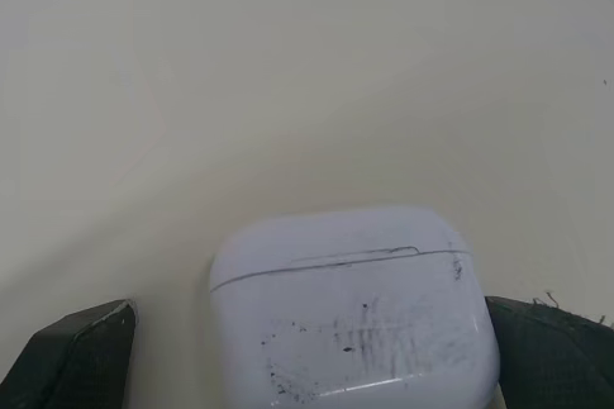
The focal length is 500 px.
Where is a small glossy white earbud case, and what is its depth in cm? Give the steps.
Position in the image: (353, 322)
Edge pixels: (222, 346), (485, 304)
Span in the image = √((485 − 222)² + (346 − 304)²) = 266 px
Physical span ≈ 4.6 cm
Depth = focal length × physical span / span in the image = 500 × 4.6 / 266 = 8.6 cm
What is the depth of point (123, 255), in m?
0.104
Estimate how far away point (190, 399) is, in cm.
9.6
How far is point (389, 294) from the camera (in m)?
0.084
